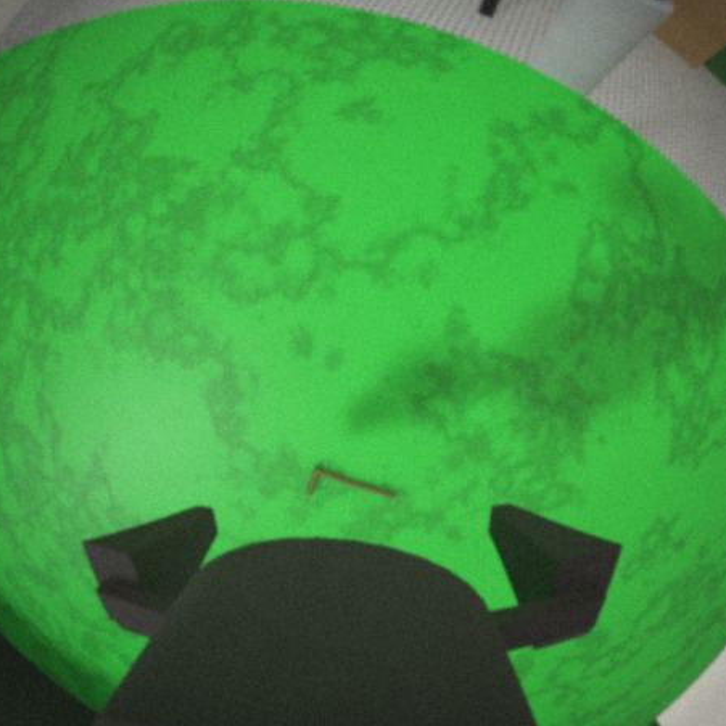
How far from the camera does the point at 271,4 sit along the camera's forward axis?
135mm

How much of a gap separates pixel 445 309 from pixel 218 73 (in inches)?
7.52

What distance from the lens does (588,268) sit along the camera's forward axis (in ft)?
0.484

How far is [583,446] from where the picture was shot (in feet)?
0.514

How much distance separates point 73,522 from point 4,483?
0.105 m

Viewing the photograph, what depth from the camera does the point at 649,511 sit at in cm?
16.0

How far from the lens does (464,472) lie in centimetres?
15.9

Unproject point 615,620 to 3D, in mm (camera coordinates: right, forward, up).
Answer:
(199, 170, -206)

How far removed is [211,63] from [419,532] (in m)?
0.294

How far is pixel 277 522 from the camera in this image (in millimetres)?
165

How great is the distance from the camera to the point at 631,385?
0.500 feet

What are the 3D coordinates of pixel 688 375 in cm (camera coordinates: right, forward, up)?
(20.3, 15.0, -0.8)

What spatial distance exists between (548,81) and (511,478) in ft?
0.752

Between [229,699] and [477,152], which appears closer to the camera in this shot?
[229,699]

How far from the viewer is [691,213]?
140 mm
